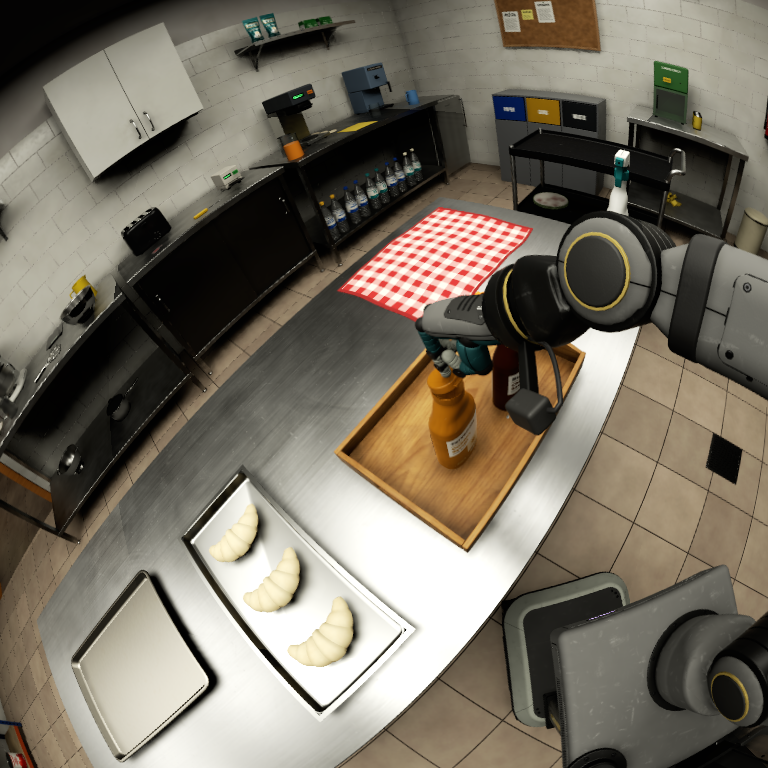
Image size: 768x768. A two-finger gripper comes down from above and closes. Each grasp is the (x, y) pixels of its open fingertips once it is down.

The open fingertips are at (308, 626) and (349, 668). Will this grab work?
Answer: Yes

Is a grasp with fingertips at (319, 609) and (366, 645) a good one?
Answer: Yes

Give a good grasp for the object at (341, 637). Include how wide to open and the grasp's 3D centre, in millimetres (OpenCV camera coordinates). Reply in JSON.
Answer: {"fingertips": [[313, 625], [350, 661]], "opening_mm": 73, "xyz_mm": [-70, 347, 375]}

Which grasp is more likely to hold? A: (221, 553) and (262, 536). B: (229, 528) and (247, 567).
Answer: B

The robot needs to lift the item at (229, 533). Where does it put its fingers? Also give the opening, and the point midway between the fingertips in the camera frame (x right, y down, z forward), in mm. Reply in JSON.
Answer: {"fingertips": [[231, 524], [255, 562]], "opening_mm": 86, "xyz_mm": [-229, 258, 496]}

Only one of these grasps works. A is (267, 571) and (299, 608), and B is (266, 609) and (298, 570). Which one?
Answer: A

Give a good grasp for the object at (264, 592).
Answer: [[266, 571], [294, 613]]

